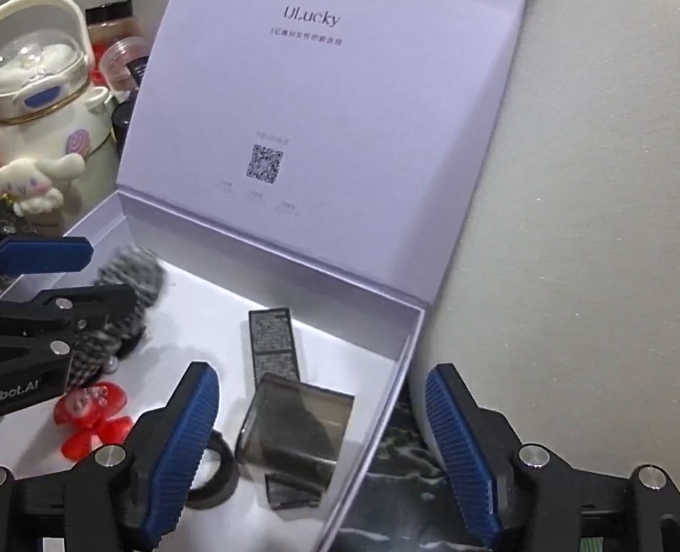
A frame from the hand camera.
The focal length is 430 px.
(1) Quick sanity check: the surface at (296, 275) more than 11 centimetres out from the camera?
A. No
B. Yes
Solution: B. Yes
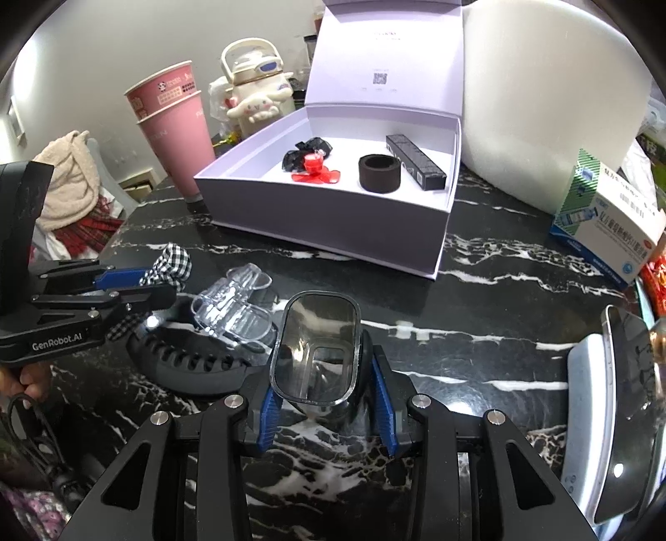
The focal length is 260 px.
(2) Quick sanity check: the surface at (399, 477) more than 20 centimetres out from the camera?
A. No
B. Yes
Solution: A. No
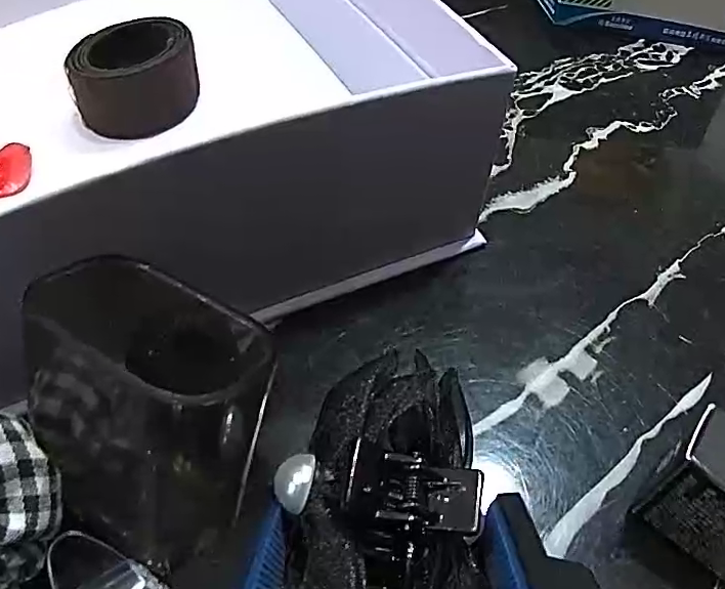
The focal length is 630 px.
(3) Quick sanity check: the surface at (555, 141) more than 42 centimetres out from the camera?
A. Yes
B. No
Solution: B. No
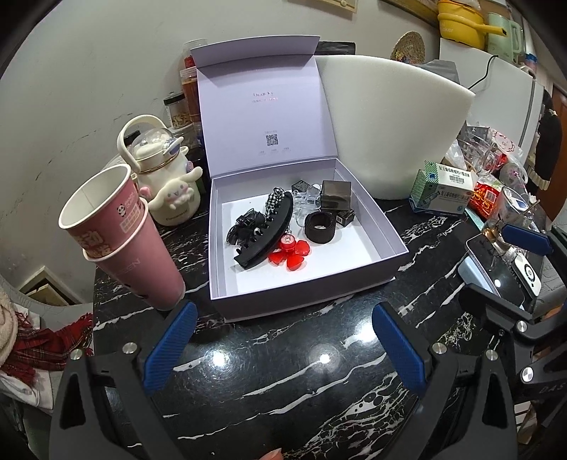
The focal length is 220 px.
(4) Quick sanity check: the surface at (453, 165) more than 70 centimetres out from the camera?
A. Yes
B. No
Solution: B. No
